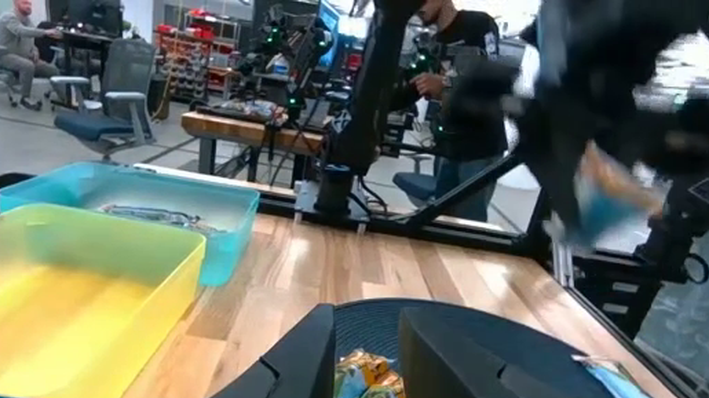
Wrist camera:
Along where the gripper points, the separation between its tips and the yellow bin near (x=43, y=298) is 29.2 cm.
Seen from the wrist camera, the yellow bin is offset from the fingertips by 29.5 cm left.
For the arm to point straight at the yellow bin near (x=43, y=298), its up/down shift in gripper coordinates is 13.4 cm down.
